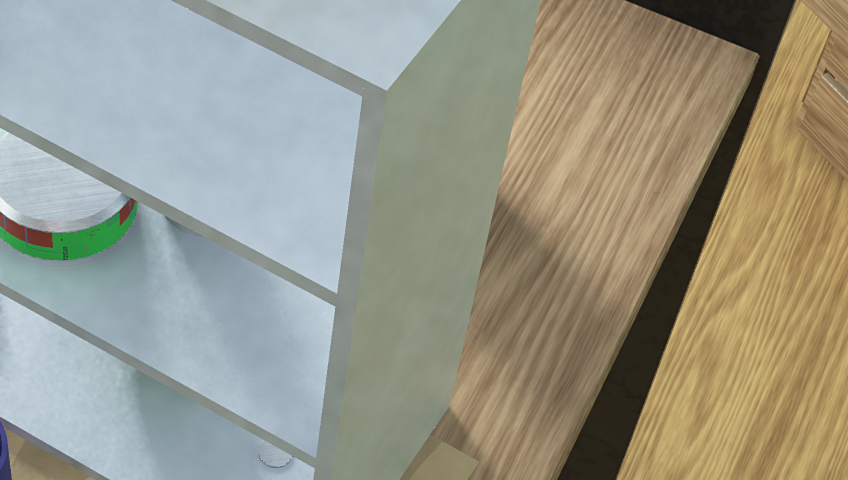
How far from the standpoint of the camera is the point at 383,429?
1.080m

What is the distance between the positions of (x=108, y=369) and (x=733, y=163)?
58.7 centimetres

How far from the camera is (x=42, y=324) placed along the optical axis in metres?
1.224

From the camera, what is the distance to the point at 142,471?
1.167 meters

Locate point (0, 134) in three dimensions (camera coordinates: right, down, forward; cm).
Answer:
(-24.9, -6.2, 112.3)

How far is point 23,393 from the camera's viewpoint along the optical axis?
3.907 ft

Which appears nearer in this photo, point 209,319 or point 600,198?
point 209,319

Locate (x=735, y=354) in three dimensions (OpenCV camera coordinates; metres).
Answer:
(0.360, 0.132, 2.203)

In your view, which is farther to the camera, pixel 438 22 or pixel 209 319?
pixel 209 319

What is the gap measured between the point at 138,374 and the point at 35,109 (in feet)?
1.001

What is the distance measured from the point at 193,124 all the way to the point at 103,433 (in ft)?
0.994

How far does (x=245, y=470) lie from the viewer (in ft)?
3.855

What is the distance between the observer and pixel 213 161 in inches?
36.83

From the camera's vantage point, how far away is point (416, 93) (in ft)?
2.678

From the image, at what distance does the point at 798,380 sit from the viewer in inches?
86.25

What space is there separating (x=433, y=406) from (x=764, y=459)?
3.337 ft

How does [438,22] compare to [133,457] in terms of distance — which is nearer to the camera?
[438,22]
